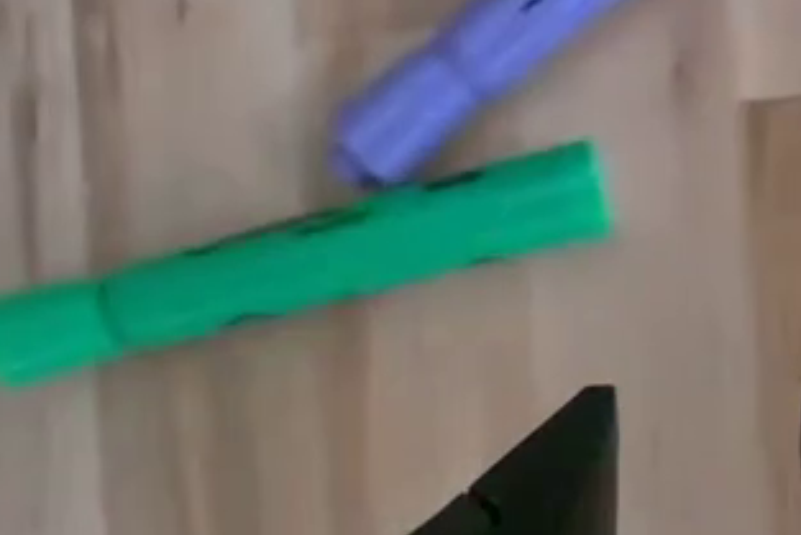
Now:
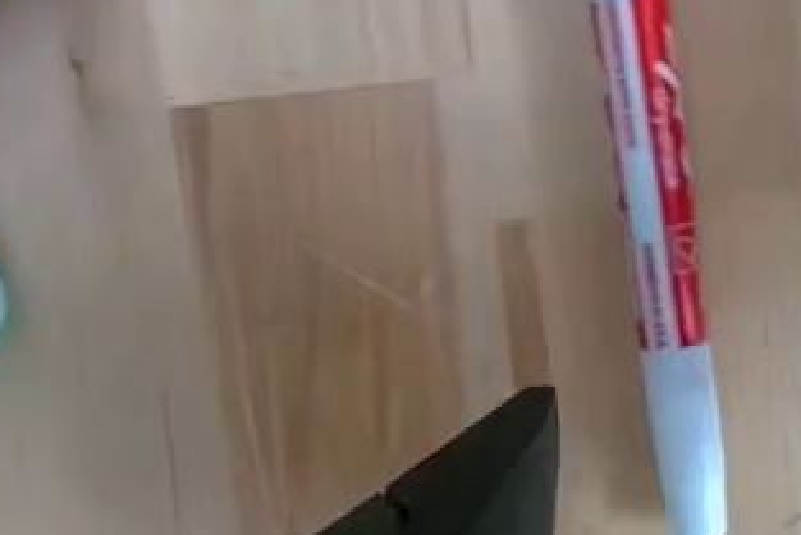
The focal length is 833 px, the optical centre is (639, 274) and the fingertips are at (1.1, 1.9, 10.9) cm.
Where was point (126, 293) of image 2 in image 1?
[695, 227]
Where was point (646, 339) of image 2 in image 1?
out of view
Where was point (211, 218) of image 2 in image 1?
[763, 183]
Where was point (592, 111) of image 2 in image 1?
out of view
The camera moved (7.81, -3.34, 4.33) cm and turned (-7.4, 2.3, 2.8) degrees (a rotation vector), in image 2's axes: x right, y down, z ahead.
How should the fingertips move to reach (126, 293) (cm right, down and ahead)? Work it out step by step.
Match in image 1: (695, 227)
Lens distortion: small
With the camera's turn undone = (695, 227) rotated by (7.4, -2.3, -2.8) degrees = (657, 116)
Shift in x = 657 − 126 = 531 px
Pixels from centre = 657 − 639 = 18 px
Depth = (focal length × move right − pixels from centre × move ahead) / shift = (833 × 7.81 − 18 × 4.33) / 531 = (6505.73 − 77.94) / 531 = 6427.79 / 531 = 12.1 cm
Right of the camera = (x − centre x) × depth / focal length = (126 − 639) × 12.1 / 833 = -7.5 cm
Down from the camera = (y − centre y) × depth / focal length = (293 − 274) × 12.1 / 833 = 0.3 cm
From the fingertips = (right, down, depth) − fingertips = (-7.5, 0.3, 12.1) − (1.1, 1.9, 10.9) = (-8.6, -1.6, 1.2) cm
Between the fingers? no
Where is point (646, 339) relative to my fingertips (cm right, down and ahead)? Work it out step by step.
Match in image 1: out of view, so can't triangulate
Depth ≈ 11.9 cm
Right of the camera = (x − centre x) × depth / focal length = (646 − 639) × 11.9 / 833 = 0.1 cm
Down from the camera = (y − centre y) × depth / focal length = (339 − 274) × 11.9 / 833 = 0.9 cm
From the fingertips = (right, down, depth) − fingertips = (0.1, 0.9, 11.9) − (1.1, 1.9, 10.9) = (-1.0, -1.0, 1.0) cm
Between the fingers? maybe
